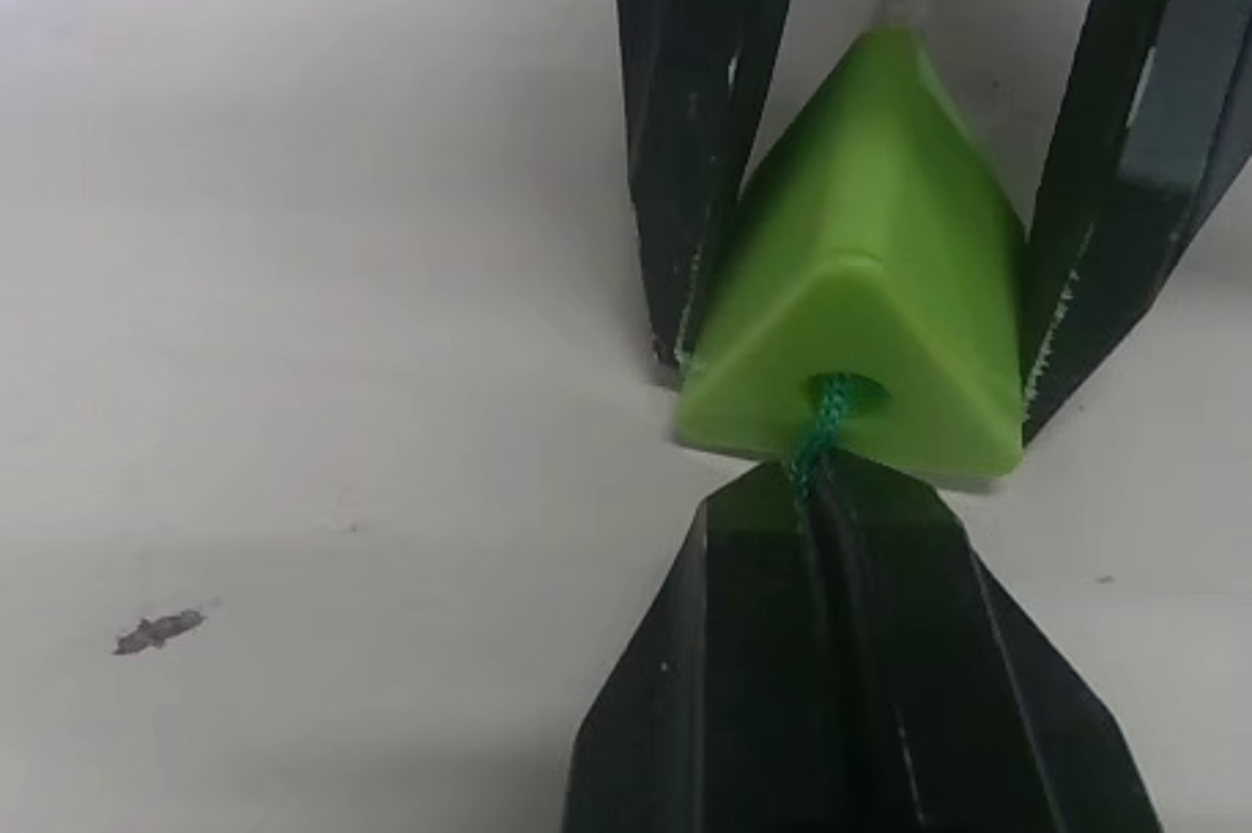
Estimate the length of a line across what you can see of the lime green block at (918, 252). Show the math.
True size ~ 2.7 cm
Opposite edges: (731, 231), (1020, 264)
Size in pixels = sqrt((1020 - 731)**2 + (264 - 231)**2) = 291 px
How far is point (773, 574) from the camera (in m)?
0.08
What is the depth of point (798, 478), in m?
0.10
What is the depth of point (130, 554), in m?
0.10
